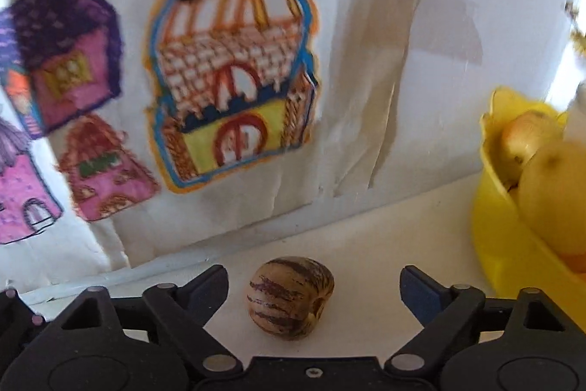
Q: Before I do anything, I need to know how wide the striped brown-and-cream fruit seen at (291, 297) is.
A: Approximately 1.8 inches.
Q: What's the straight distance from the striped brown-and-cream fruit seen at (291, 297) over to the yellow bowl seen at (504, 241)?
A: 5.1 inches or so.
